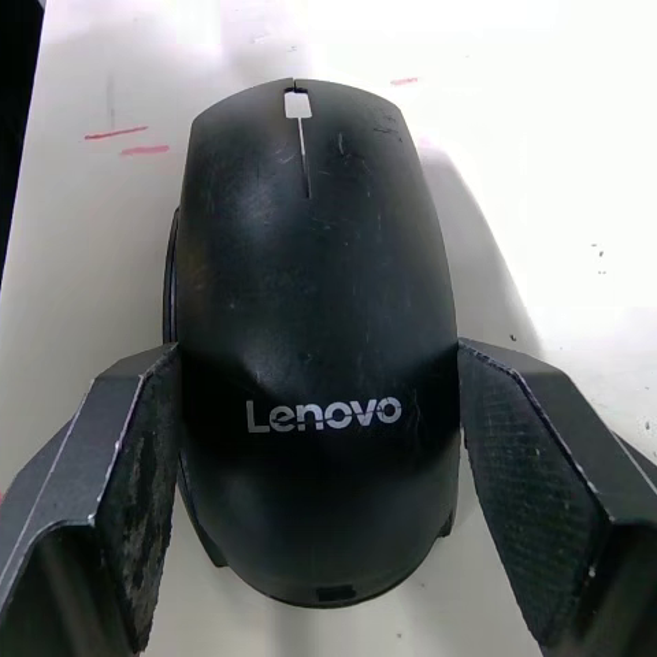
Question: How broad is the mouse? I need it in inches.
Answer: 2

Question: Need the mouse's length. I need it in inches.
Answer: 4

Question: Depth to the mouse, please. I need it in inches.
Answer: 4

